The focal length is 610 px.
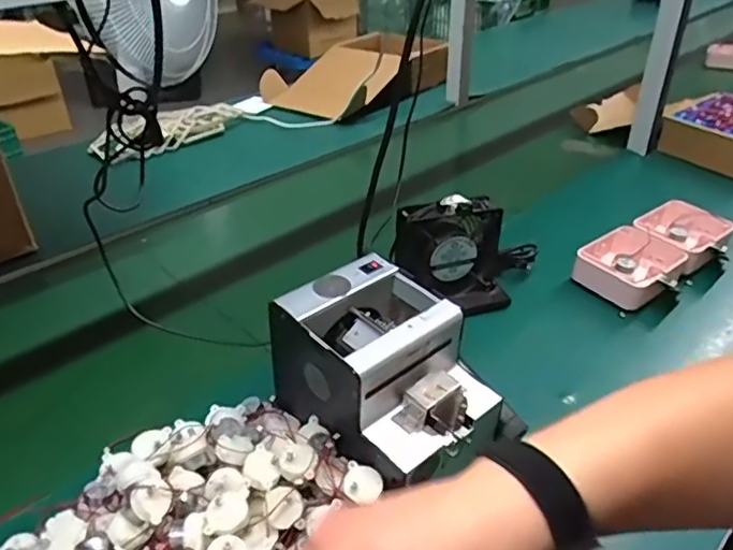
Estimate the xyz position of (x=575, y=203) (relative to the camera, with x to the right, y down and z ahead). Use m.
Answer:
(0.418, -0.143, 1.210)

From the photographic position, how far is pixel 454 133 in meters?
1.418

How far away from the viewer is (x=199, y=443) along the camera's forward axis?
1.725ft

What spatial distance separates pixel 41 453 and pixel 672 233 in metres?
0.806

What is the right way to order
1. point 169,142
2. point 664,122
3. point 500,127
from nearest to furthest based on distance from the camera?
1. point 664,122
2. point 169,142
3. point 500,127

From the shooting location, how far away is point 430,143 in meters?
1.443

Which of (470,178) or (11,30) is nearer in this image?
(11,30)

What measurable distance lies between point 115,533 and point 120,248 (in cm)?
56.0

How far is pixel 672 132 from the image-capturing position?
106.4 centimetres

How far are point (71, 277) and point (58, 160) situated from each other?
0.287 meters

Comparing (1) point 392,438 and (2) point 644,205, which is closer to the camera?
(1) point 392,438

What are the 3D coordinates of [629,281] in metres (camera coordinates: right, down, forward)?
(0.331, 0.009, 0.762)

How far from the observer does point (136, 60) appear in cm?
124.3

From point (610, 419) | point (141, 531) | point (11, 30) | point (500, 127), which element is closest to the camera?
point (610, 419)

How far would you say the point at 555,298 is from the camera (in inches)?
30.63

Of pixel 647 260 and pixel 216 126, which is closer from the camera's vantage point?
pixel 647 260

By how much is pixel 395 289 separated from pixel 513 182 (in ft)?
2.369

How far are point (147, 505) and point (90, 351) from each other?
251 millimetres

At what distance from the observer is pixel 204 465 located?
526mm

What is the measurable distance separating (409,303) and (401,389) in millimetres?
84

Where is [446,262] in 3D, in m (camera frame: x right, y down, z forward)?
(0.095, -0.015, 0.715)

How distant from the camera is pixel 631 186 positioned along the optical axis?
1.142 m

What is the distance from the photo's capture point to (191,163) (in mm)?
1194
